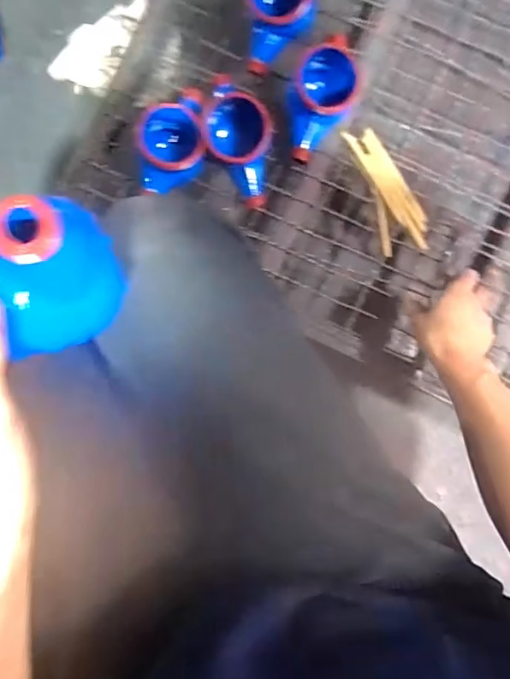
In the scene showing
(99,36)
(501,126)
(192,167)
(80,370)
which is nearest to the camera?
(80,370)

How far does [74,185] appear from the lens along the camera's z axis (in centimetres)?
66.3

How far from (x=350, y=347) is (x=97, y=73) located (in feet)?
1.882

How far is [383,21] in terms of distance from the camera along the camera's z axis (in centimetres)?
65.6

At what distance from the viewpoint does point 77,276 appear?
268 mm

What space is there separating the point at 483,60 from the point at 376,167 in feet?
0.689

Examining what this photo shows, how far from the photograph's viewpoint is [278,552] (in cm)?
37.2

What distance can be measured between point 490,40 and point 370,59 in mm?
160

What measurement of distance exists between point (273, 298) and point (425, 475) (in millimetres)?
529

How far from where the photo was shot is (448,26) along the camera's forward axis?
679 millimetres

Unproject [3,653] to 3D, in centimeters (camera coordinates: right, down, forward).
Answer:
(-12.4, 15.6, 25.4)

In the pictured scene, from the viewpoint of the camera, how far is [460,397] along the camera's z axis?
48.4 cm

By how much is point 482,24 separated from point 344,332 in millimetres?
457

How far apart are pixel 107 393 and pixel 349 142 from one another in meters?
0.473

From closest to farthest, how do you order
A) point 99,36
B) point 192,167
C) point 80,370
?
1. point 80,370
2. point 192,167
3. point 99,36

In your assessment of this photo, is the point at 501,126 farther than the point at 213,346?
Yes

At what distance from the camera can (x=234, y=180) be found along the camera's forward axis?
63.7 cm

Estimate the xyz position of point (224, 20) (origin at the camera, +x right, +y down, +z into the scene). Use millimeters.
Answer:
(-40, -419, 653)

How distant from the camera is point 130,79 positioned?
65.9 cm

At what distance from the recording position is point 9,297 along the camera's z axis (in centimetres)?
24.6

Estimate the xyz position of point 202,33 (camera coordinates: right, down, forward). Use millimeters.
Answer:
(-70, -407, 664)

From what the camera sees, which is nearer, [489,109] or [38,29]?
[489,109]

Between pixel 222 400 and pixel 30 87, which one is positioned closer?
pixel 222 400
